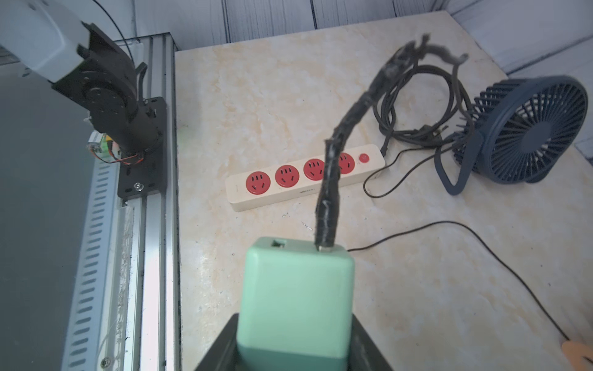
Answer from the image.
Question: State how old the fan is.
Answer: I can't tell the fan's age from a photo.

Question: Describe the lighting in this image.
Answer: Dim and slightly bluish

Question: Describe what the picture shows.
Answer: A gripper holds a mint-green block with a dark cable above a pale surface, where a white power strip with red sockets, coiled black cable and a dark blue fan lie beside a metal rail.

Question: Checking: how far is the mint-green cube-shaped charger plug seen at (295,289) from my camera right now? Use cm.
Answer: 7.4 cm.

